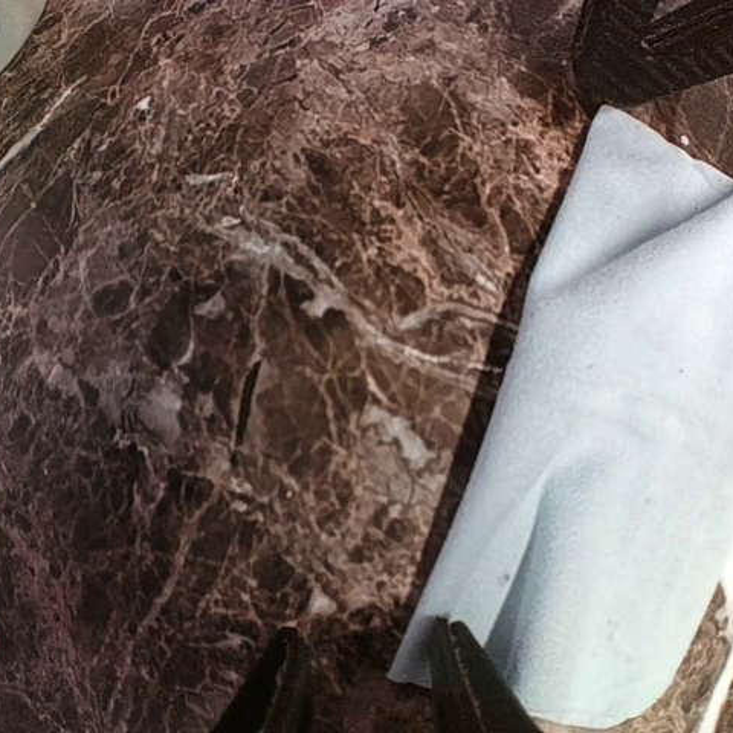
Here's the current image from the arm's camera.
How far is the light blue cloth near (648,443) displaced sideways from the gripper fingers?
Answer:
0.056 m right to line up with the light blue cloth near (648,443).
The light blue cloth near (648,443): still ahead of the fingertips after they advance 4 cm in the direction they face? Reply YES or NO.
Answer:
NO
